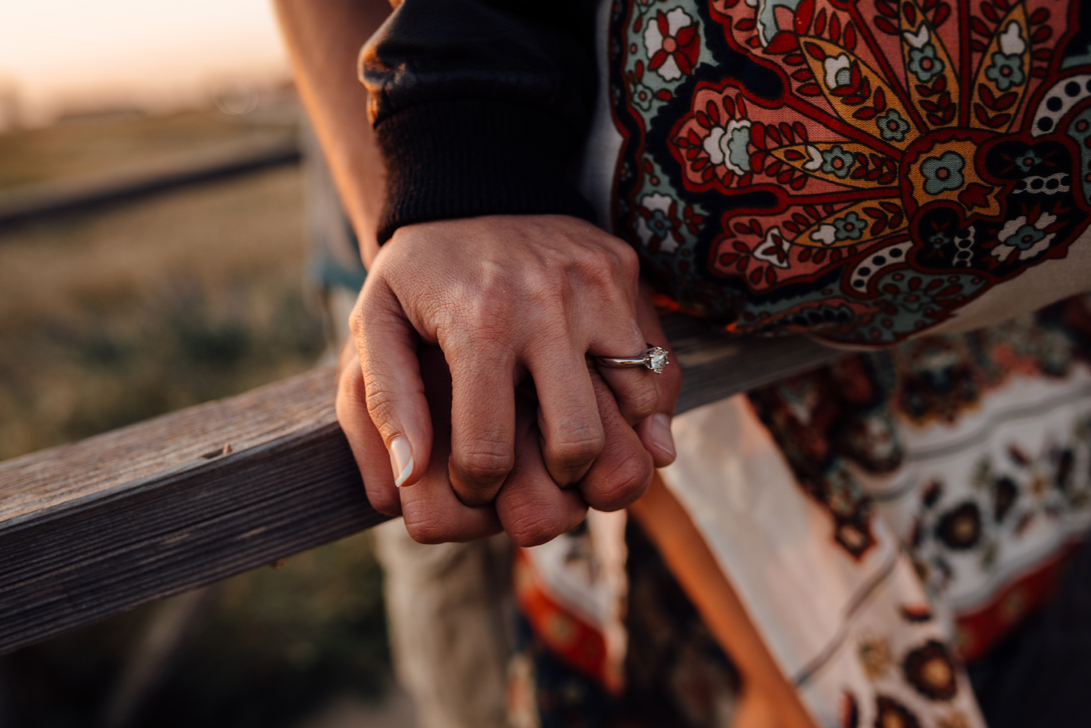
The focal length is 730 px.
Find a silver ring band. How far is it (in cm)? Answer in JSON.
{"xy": [640, 360], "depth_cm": 22.6}
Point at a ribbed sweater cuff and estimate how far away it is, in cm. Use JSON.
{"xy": [476, 164], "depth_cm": 24.5}
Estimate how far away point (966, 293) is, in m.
0.245
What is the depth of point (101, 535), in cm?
22.1
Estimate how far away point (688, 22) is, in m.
0.231
